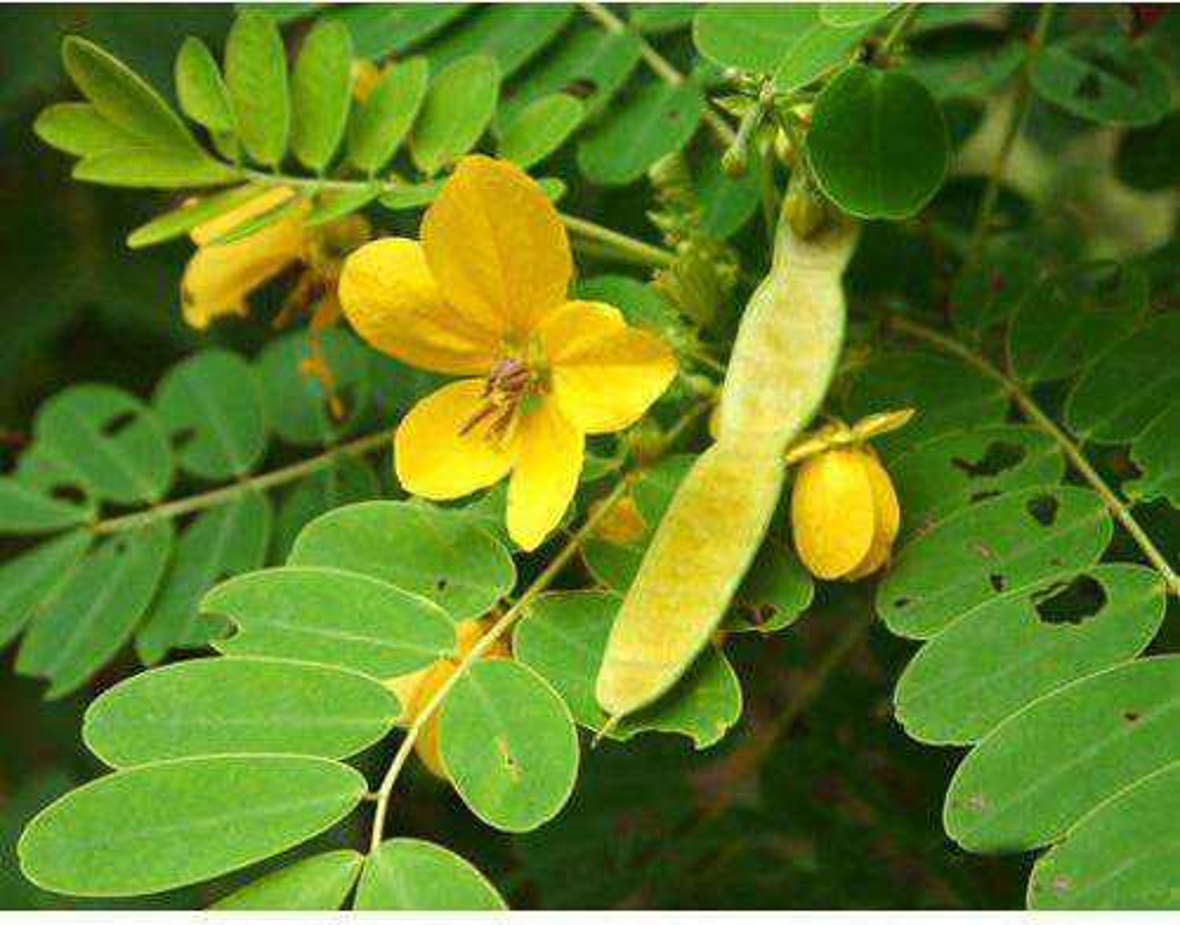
Please compute the straight-line distance between the green leaflet seen at (x=189, y=819) and the yellow petal seen at (x=496, y=246).
a) 5 centimeters
b) 9 centimeters
b)
How wide does the hand have to open to take the yellow petal seen at (x=496, y=246)? Round it.
2 centimeters
Whats the length of the yellow flower seen at (x=501, y=345)
a) 5 centimeters
b) 3 centimeters
a)
Is the seed pod seen at (x=732, y=470) small enough across to fit a 2.4 centimeters opening?
a) No
b) Yes
b)
teleop here, will the green leaflet seen at (x=189, y=819) fit between the pads at 3 centimeters open?
a) No
b) Yes
b)
